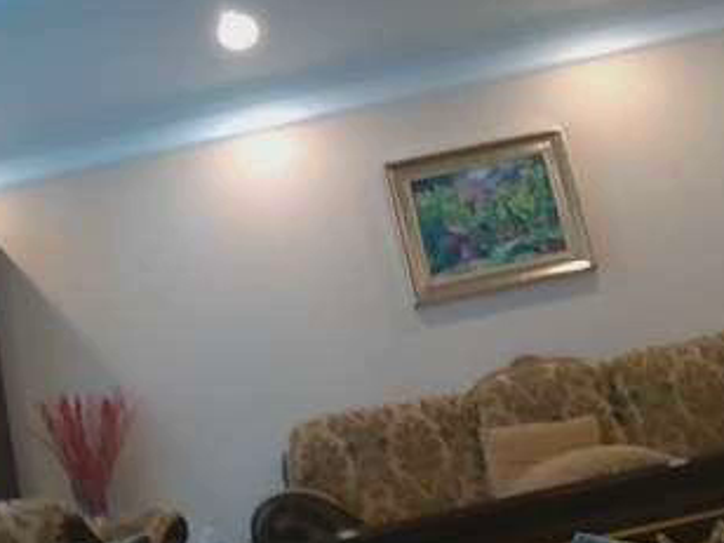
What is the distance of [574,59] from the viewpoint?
4356mm

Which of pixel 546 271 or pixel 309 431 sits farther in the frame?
pixel 546 271

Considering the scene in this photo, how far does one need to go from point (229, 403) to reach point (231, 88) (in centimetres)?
144.9

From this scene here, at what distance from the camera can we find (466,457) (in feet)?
11.577

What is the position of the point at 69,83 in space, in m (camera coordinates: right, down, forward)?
(-1.250, -0.800, 3.956)

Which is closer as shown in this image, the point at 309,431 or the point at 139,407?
the point at 309,431

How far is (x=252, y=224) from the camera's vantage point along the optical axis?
4.144 meters

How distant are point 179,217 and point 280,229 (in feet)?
1.509

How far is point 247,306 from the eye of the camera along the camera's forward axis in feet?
13.249

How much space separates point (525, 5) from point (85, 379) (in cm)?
254.2

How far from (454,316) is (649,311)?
32.62 inches

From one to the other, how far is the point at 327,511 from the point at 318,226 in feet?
5.263

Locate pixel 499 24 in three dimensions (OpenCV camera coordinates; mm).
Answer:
(620, -1115, 4343)

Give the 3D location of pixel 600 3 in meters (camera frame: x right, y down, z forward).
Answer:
(1.080, -1.213, 4.374)

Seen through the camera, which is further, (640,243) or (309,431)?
(640,243)

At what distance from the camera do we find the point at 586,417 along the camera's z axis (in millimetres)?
3575

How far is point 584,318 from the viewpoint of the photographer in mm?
4016

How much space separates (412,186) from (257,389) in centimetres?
112.8

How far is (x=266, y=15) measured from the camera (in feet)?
12.576

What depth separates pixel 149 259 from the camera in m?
4.101

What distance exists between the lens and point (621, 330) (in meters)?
4.000
